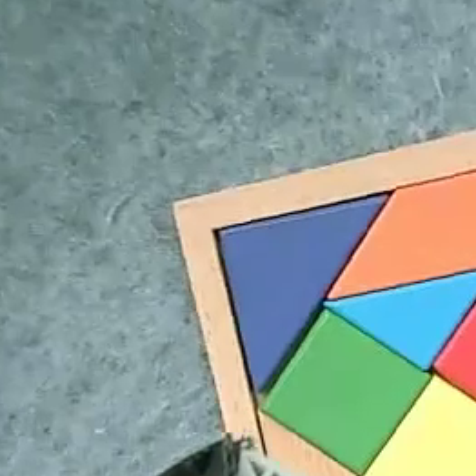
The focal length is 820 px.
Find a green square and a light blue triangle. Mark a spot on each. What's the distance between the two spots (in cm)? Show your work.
Green square: at (347, 389), depth ~ 23.1 cm
Light blue triangle: at (426, 311), depth ~ 22.3 cm
Difference across the image ~ 3.0 cm
Depth difference = 23.1 - 22.3 = 0.8 cm
Straight-line distance = sqrt(difference across the image**2 + depth difference**2) = sqrt(3.0**2 + 0.8**2) = 3.1 cm
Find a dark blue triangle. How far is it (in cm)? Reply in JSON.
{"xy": [280, 264], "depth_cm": 22.7}
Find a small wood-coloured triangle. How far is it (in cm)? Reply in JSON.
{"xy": [297, 451], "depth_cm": 23.7}
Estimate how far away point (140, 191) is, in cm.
23.6
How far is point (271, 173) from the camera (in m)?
0.23
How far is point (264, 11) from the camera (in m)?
0.22
